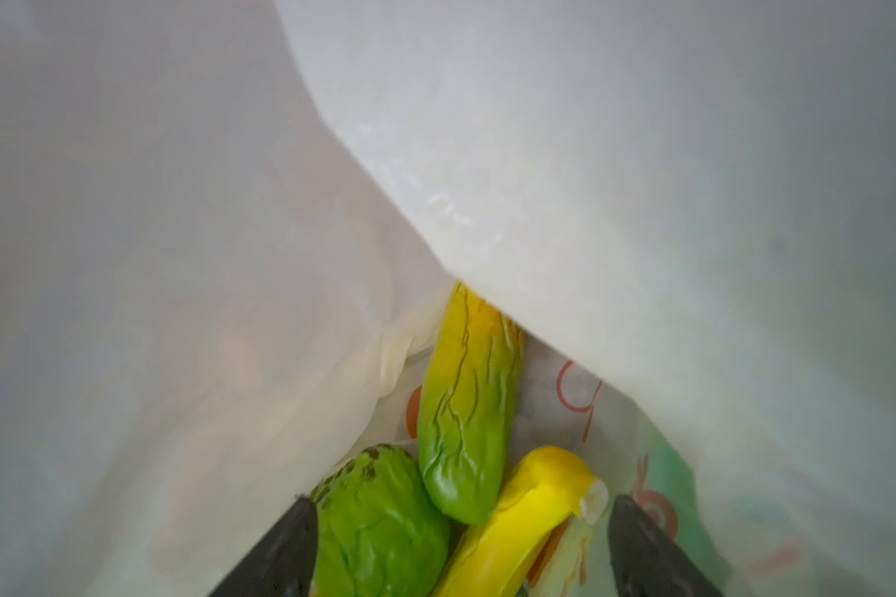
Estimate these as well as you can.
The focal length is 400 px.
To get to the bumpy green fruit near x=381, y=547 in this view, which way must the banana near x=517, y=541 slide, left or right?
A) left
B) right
A
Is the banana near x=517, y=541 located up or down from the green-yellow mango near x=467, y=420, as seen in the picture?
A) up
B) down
B
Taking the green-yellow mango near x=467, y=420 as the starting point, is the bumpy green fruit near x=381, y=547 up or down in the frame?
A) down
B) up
A
